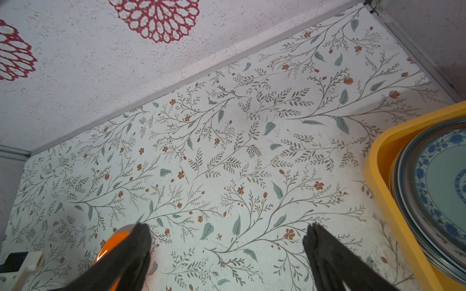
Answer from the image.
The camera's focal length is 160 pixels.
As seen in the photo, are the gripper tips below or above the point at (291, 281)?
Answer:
above
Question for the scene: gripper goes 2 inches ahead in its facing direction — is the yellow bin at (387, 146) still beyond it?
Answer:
yes
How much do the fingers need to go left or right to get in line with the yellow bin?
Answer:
8.4 inches to the right
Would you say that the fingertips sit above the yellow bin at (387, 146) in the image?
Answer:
no
